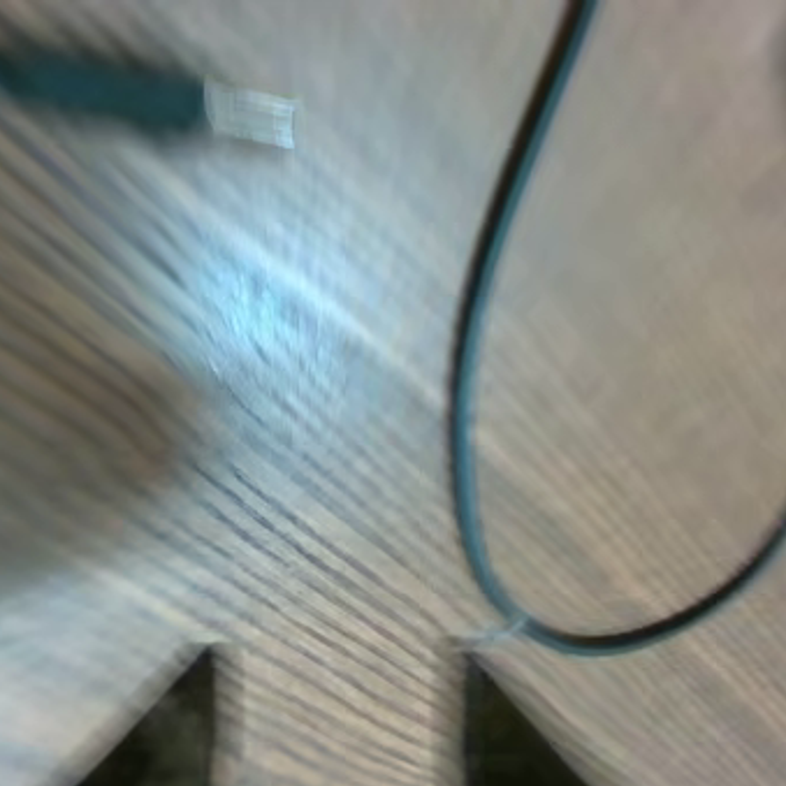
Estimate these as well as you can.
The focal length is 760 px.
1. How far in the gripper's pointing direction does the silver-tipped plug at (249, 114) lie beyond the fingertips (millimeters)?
Along the tool axis, the silver-tipped plug at (249, 114) sits beyond the tool tip by 65 millimeters.
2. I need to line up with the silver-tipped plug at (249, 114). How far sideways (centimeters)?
Centering the tool tip on the silver-tipped plug at (249, 114) calls for a sideways translation of 1.6 centimeters to the left.
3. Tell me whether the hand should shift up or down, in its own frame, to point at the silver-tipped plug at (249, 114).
In the end effector's frame, pointing straight at the silver-tipped plug at (249, 114) requires the gripper to move up.
